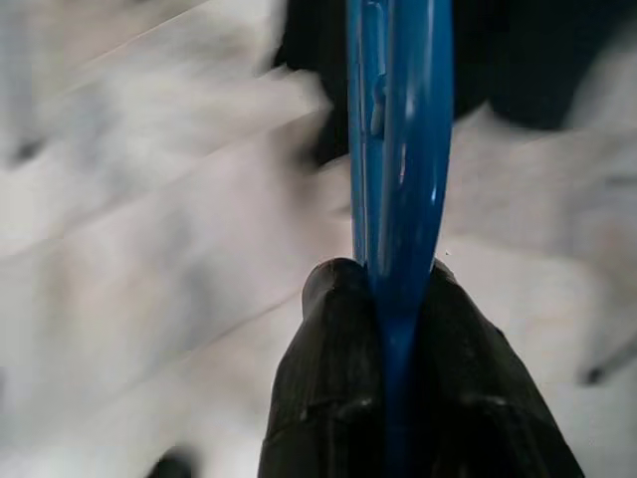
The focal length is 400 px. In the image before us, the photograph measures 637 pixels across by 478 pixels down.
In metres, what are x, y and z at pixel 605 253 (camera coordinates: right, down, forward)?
(0.616, 0.046, 0.850)

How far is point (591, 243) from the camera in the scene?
85.1 cm

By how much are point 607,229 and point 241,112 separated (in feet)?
2.704

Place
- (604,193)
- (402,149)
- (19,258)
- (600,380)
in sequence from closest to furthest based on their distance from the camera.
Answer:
(402,149)
(19,258)
(600,380)
(604,193)

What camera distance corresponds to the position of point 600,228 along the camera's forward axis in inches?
34.07

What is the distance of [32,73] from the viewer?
783 mm

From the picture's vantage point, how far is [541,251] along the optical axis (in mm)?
827

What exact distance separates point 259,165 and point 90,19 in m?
0.479

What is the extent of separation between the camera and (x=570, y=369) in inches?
30.17

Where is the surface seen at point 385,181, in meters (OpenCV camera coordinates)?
(0.010, -0.008, 0.061)

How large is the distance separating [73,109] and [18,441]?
22.66 inches

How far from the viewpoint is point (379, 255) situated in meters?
0.065

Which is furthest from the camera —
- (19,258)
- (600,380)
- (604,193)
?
(604,193)

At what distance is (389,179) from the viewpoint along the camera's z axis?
6.0 centimetres

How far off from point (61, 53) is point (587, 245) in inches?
45.53

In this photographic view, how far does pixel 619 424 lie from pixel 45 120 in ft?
4.024

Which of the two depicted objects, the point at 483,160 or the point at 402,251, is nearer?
the point at 402,251

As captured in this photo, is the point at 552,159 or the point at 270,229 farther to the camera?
the point at 552,159

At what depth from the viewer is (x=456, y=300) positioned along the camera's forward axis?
66 millimetres

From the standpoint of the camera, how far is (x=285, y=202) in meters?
0.766

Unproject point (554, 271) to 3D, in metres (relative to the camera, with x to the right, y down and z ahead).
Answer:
(0.489, 0.081, 0.820)

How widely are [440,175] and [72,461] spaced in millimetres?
727

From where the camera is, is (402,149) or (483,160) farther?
(483,160)
